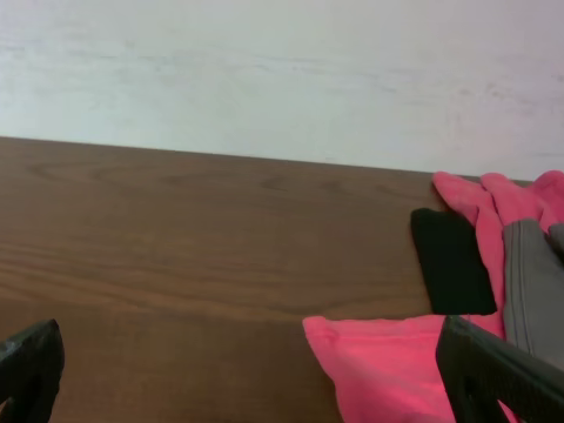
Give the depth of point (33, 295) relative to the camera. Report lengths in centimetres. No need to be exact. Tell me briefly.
Estimated at 31 centimetres.

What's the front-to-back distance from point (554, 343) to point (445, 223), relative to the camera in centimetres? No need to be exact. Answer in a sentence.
That's about 16 centimetres.

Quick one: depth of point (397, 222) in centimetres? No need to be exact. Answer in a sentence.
Point (397, 222) sits about 48 centimetres away.

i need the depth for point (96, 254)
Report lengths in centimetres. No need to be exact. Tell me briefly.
36 centimetres, roughly.

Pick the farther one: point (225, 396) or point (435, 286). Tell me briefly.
Farther: point (435, 286)

